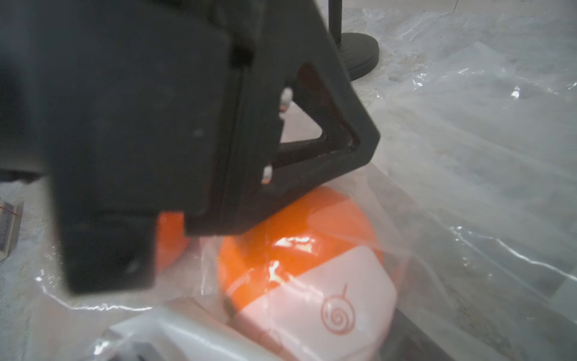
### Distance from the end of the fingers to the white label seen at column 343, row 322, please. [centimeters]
roughly 3.7 cm

